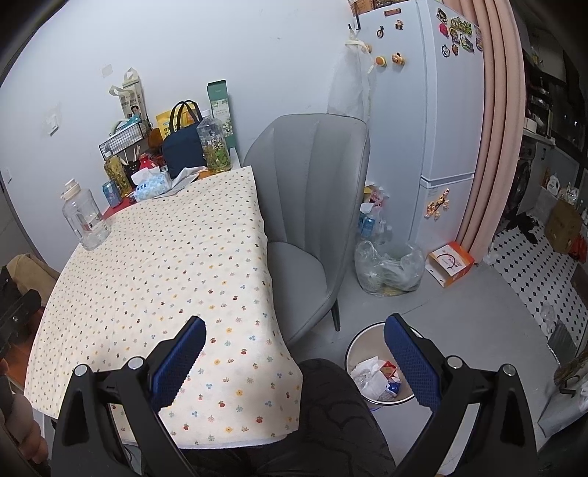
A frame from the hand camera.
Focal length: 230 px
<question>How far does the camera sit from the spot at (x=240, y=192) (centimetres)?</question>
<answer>About 57.6cm.</answer>
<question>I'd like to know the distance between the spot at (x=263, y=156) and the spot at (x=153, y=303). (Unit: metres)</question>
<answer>0.590m or so.</answer>
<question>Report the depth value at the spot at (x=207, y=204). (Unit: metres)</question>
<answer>It's about 0.550m away.</answer>
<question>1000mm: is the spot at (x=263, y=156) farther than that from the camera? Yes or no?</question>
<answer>No</answer>
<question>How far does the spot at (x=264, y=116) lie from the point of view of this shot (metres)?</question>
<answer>Close to 0.997m.</answer>
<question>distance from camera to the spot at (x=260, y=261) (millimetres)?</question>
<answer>It's about 385mm away.</answer>
